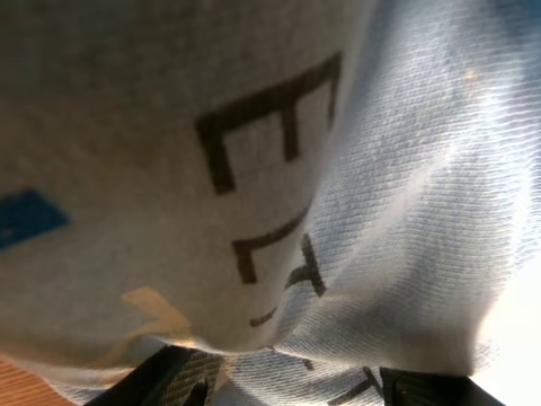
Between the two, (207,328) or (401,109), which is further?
(207,328)

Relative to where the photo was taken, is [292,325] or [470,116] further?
[292,325]

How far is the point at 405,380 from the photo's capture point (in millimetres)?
71

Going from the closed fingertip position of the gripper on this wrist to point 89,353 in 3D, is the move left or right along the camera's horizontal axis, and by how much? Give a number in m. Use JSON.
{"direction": "left", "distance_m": 0.048}

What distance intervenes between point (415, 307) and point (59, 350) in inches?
3.13

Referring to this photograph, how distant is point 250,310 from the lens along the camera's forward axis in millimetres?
80

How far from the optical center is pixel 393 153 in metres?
0.064

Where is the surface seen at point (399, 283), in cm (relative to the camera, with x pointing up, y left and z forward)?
(-1.8, -2.8, 7.8)

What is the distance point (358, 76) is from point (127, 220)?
0.157 feet

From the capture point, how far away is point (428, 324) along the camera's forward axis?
0.078 meters

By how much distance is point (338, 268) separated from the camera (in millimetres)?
76

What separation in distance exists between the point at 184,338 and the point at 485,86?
79 millimetres

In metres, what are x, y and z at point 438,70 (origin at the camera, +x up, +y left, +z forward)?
(0.022, -0.028, 0.058)

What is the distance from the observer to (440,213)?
7.0cm

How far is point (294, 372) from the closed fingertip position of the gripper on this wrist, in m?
0.010

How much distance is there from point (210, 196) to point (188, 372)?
3.5 cm

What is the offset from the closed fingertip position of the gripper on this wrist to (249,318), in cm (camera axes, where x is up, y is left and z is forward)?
(0.8, 1.2, -1.3)

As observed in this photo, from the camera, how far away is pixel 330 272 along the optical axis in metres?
0.077

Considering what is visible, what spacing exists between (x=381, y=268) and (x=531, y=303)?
0.035m

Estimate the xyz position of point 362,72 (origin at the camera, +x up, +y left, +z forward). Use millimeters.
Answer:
(21, -15, 59)

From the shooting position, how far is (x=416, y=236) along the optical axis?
0.240ft

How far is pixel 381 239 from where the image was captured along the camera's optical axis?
0.241 ft
